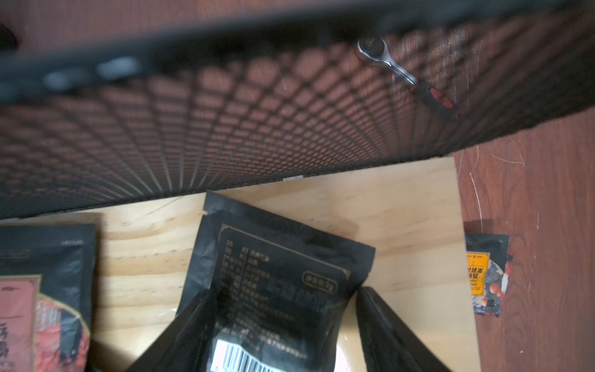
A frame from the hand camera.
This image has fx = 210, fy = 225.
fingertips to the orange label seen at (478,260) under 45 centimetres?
yes
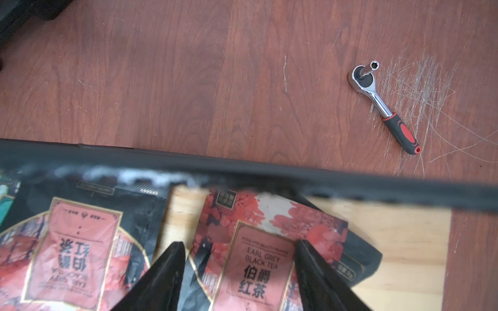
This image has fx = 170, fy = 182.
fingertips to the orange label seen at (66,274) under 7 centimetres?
no
